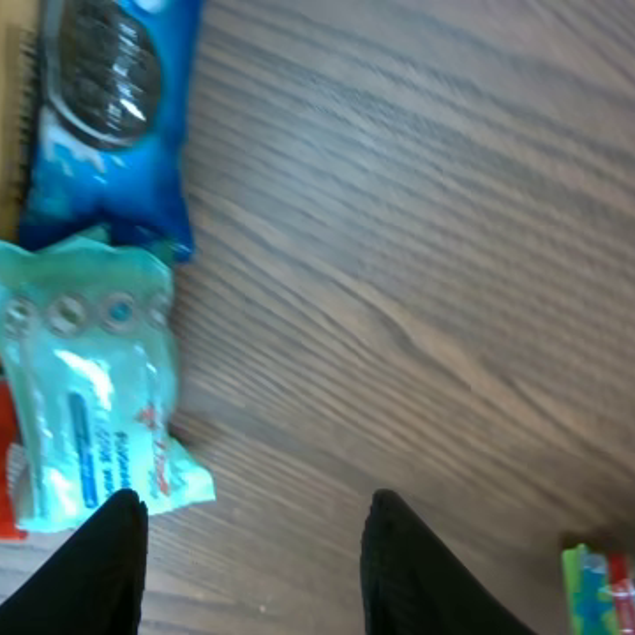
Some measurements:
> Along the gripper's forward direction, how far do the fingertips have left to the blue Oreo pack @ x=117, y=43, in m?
Estimated 0.116m.
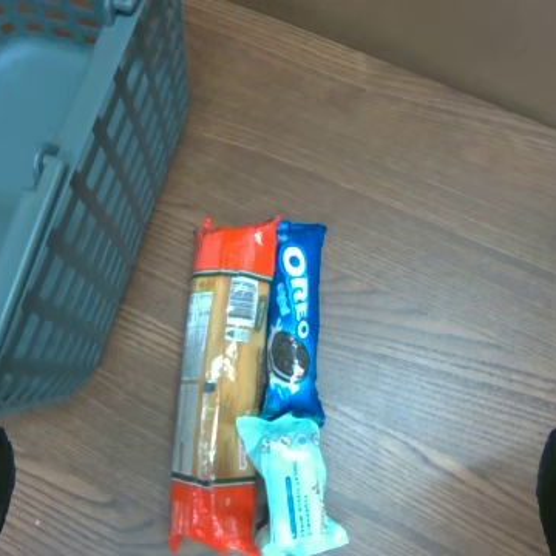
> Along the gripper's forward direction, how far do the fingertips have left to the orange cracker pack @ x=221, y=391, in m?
Estimated 0.273m.
